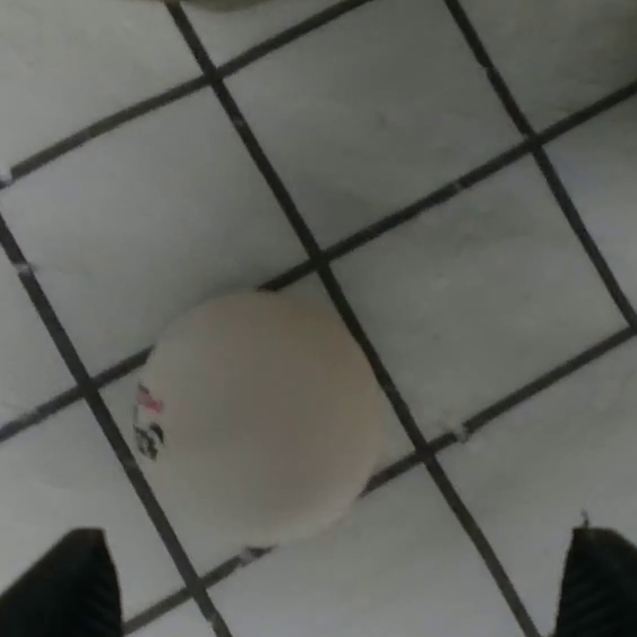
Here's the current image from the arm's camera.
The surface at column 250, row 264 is 0 mm above the table.
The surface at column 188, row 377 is 30 mm above the table.
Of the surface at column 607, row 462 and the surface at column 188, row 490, the surface at column 188, row 490 is higher.
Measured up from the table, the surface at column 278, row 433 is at 32 mm.
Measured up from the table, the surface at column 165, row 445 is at 29 mm.
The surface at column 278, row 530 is 20 mm above the table.
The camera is 184 mm above the table.
